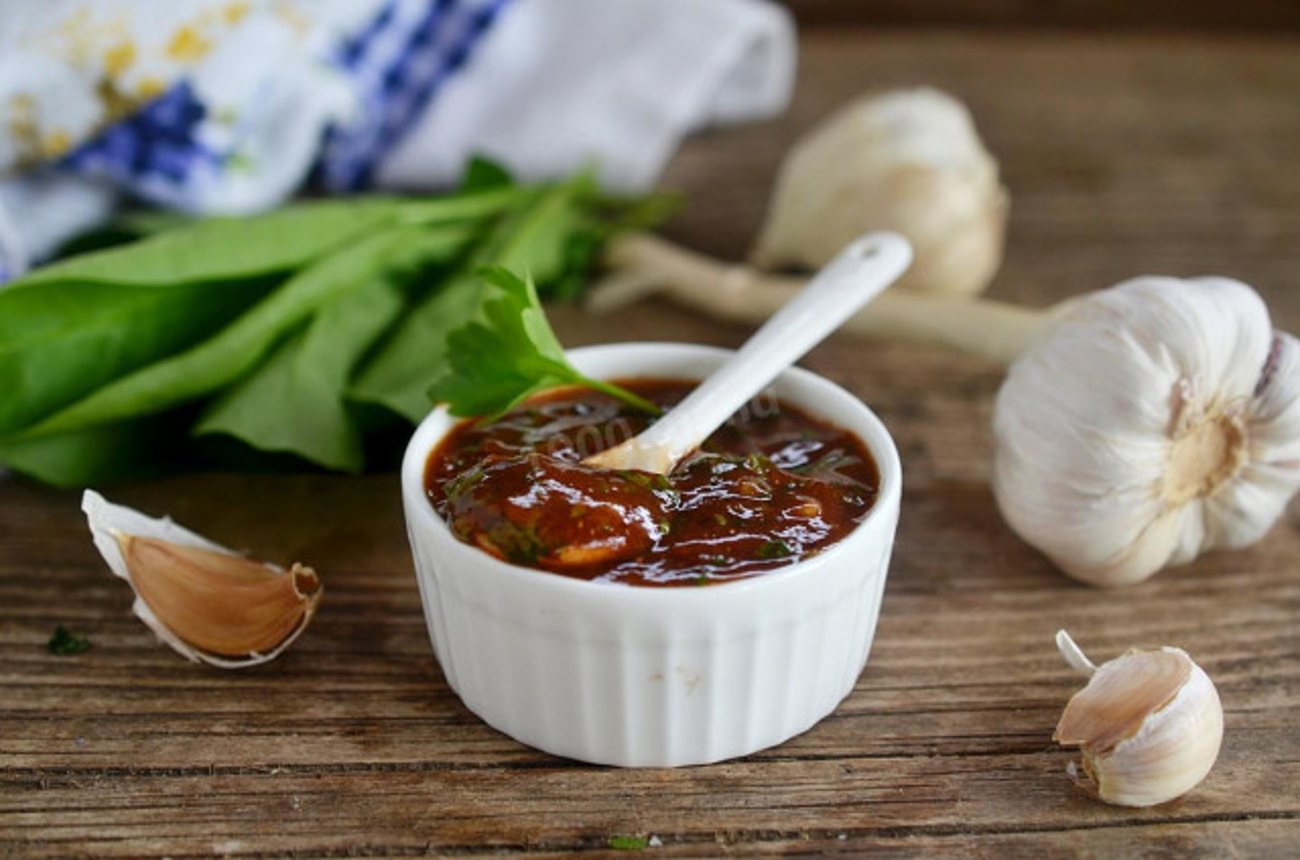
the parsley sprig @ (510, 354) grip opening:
0.022 m.
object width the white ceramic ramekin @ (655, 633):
0.065 m.
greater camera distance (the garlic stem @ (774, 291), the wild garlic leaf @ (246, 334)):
The garlic stem.
